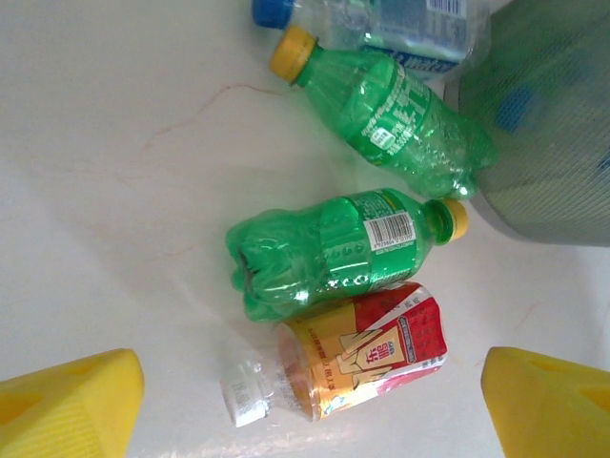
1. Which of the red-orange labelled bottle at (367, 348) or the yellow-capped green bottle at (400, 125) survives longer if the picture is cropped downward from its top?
the red-orange labelled bottle
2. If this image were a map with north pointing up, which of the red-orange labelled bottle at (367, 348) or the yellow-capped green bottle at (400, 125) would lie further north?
the yellow-capped green bottle
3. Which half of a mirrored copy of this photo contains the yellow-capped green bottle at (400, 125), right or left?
left
